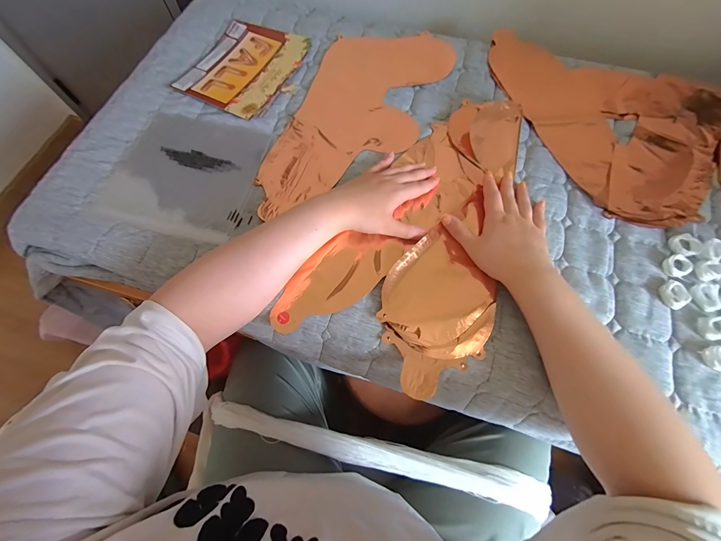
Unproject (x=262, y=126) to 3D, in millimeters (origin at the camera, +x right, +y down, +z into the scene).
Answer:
(-158, -231, 487)

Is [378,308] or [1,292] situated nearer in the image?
[378,308]

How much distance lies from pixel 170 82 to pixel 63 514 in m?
0.580

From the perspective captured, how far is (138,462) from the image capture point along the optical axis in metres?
0.262

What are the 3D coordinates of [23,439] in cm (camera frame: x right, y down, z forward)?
(-24.5, 12.3, 22.0)

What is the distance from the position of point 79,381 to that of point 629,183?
69.1 cm

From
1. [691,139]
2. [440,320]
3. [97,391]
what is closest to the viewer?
[97,391]

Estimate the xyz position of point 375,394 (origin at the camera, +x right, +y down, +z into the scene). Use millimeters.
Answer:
(32, 257, 631)

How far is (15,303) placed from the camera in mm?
1053

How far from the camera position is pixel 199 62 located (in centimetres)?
54.0

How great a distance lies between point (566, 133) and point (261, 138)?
48.0 cm

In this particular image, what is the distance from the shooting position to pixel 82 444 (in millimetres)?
235

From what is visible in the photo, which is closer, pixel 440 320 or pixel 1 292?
pixel 440 320

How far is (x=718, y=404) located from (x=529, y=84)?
0.507 m

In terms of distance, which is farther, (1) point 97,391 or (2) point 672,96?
(2) point 672,96

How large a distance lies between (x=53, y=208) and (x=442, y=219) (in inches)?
20.94

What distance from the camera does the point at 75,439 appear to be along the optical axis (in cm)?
23.2

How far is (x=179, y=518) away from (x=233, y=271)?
0.222 m

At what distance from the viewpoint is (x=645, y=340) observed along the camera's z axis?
1.166 ft

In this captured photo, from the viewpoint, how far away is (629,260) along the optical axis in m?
0.394

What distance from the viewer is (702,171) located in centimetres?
44.1

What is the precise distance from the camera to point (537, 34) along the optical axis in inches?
26.58

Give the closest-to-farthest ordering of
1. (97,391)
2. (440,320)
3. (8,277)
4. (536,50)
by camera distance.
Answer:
(97,391) → (440,320) → (536,50) → (8,277)
